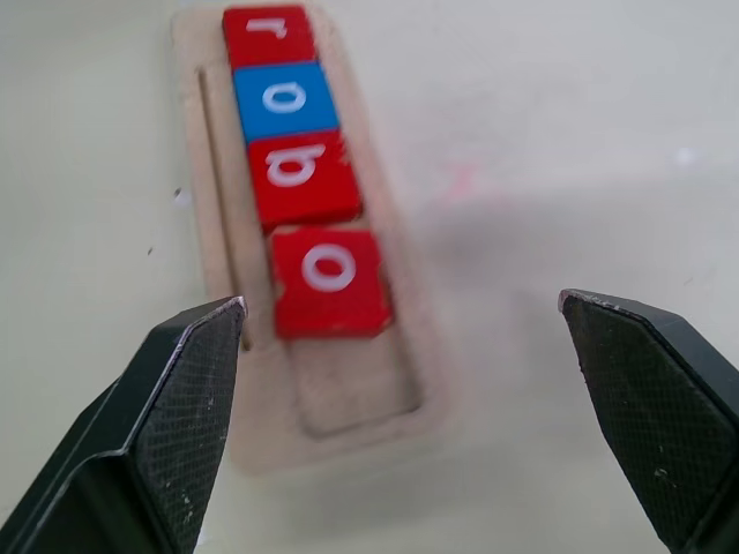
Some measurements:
viewer distance to pixel (x=636, y=342) = 2.9 in
pixel (x=152, y=240) camera distance = 5.2 in
measured depth of pixel (x=256, y=444) = 4.3 in
depth separation pixel (x=685, y=329) to pixel (x=576, y=326) = 1.0 in
farther one between pixel (x=686, y=456) and pixel (x=446, y=328) = Pixel (x=446, y=328)
straight-line distance pixel (x=686, y=456) to pixel (x=636, y=342) = 0.7 in
